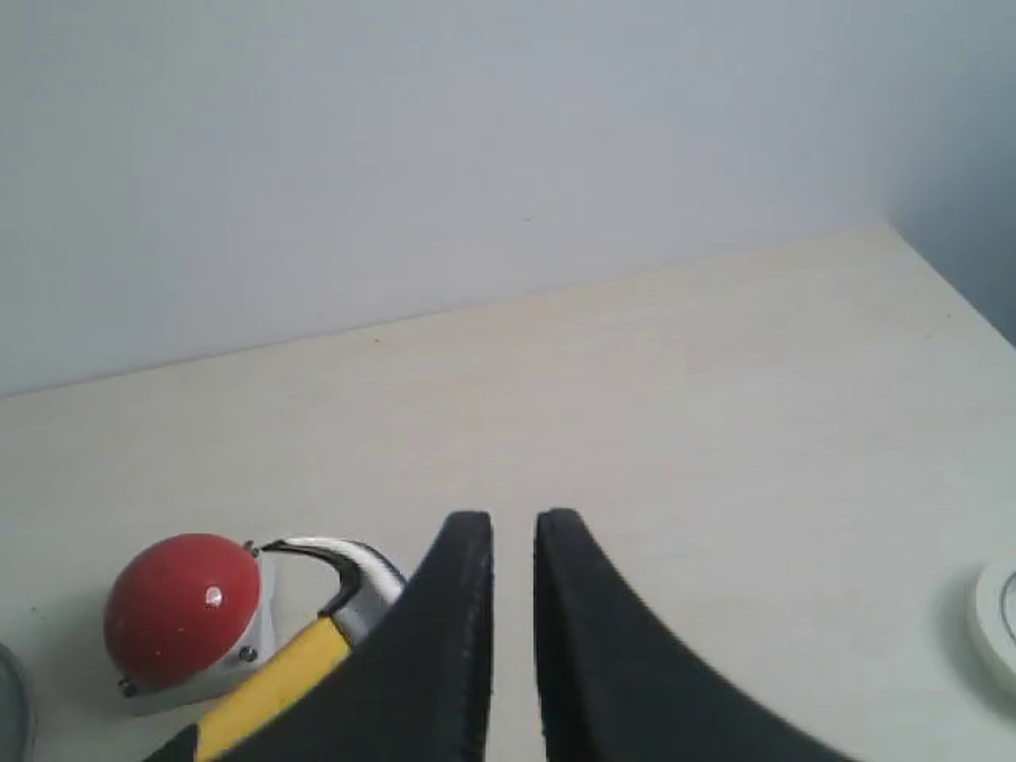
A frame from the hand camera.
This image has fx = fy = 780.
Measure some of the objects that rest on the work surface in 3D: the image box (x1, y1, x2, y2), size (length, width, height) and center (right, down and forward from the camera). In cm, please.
1. red emergency stop button: [105, 533, 260, 689]; [8.4, 6.3, 7.5]; [-18.2, 14.1, 46.5] cm

